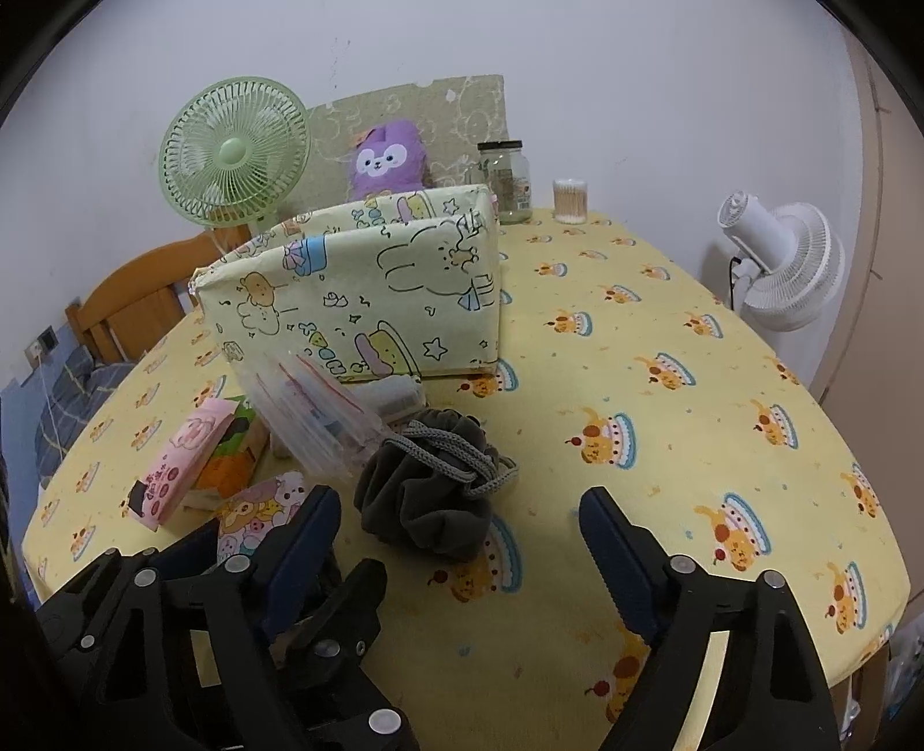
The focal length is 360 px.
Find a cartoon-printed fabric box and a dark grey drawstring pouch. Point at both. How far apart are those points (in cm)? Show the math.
Cartoon-printed fabric box: at (373, 287), depth ≈ 18.2 cm
Dark grey drawstring pouch: at (425, 489), depth ≈ 12.1 cm
Difference across the image ≈ 9.7 cm
Depth difference = 18.2 - 12.1 = 6.1 cm
Total distance = √(difference across the image² + depth difference²) = √(9.7² + 6.1²) = 11.5 cm
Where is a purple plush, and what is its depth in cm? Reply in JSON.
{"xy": [390, 155], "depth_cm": 47.9}
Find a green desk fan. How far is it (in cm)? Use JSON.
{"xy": [235, 149], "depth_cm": 29.4}
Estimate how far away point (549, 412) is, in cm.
18.8
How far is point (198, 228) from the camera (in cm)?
59.2
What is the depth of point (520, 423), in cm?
18.5
